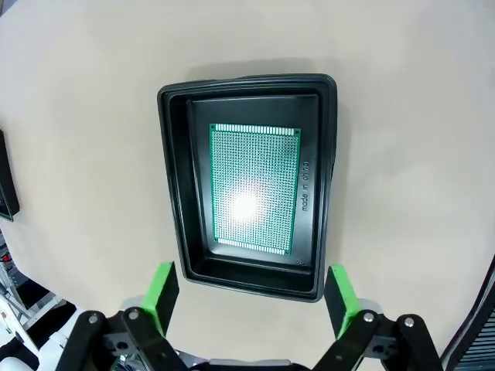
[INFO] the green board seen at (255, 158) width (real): 3.1 in
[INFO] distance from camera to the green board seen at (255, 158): 9.3 in
